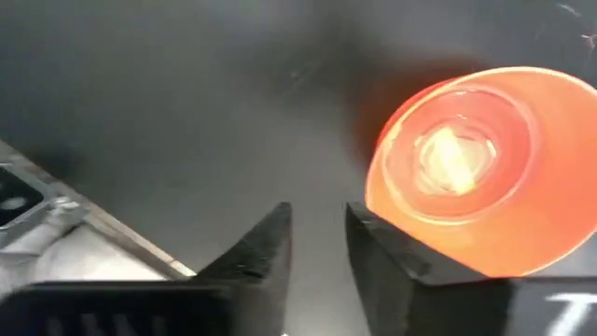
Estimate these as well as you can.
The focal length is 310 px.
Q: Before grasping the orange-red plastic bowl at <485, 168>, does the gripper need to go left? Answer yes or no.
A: No
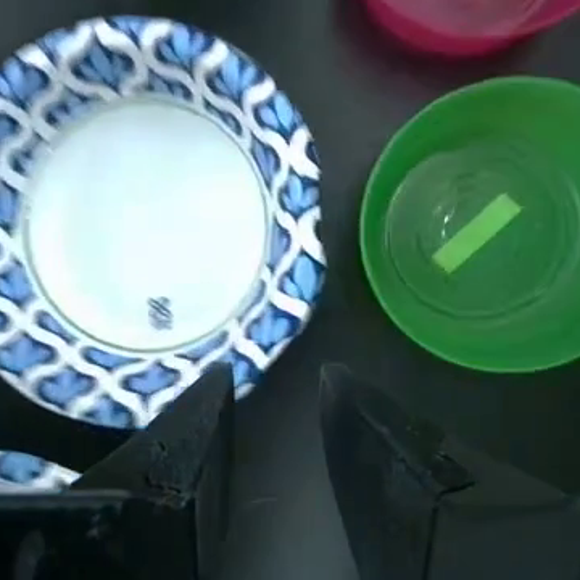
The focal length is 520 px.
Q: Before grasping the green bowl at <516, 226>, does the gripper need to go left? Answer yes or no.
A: No
